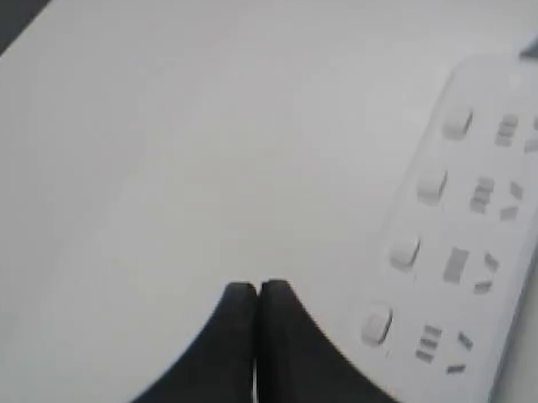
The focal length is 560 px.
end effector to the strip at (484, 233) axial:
6.1 inches
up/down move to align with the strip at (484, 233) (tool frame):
down by 1.8 inches
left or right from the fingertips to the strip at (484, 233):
right
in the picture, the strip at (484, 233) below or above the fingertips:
above
